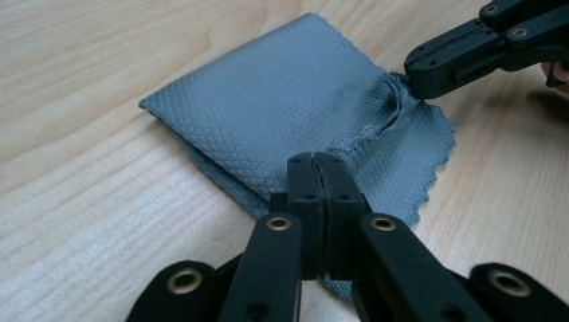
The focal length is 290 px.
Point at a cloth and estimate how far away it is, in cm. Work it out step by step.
Location: (293, 97)
Endpoints: (226, 55), (413, 222)
Apparent span = sqrt((413 - 226)**2 + (222 - 55)**2) = 251 px
Real span ~ 11.6 cm
Depth = focal length * real span / apparent span = 290 * 11.6 / 251 = 13.4 cm
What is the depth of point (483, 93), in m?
0.20
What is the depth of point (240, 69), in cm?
14.1
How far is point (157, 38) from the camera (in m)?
0.16
